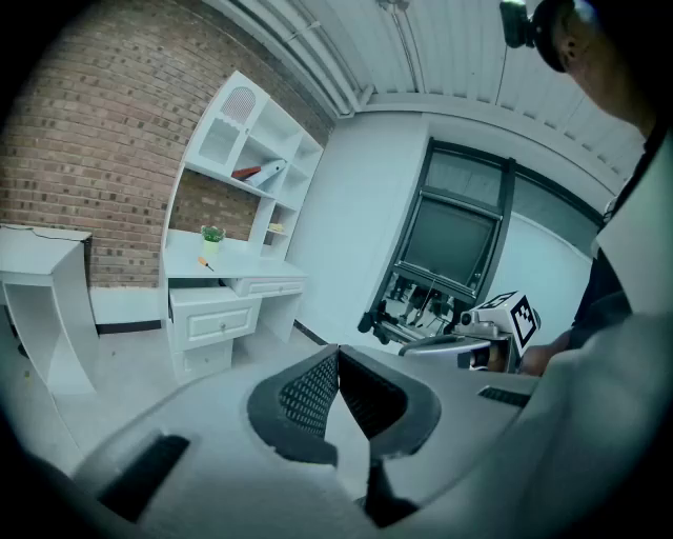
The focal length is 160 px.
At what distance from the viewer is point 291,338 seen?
159.0 centimetres

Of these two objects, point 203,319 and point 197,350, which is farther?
point 197,350

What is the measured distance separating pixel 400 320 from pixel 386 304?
222mm

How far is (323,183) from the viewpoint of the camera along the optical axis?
1.662 m

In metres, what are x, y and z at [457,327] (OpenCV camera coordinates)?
(0.184, 0.093, 0.196)

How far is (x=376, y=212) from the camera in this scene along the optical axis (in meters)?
1.403

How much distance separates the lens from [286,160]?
1127 millimetres

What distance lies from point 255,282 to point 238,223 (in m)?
0.740

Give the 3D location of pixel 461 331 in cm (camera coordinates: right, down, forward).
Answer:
(18.3, 9.5, 18.8)

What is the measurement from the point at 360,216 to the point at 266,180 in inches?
35.68

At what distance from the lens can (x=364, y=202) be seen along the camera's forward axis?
1.455 meters

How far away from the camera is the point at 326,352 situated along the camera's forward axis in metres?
0.093

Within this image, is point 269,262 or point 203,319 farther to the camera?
point 269,262

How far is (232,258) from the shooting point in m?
1.005

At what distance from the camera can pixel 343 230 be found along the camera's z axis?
153.9 centimetres

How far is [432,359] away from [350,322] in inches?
55.62

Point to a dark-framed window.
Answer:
(457, 247)

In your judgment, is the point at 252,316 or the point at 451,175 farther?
the point at 451,175
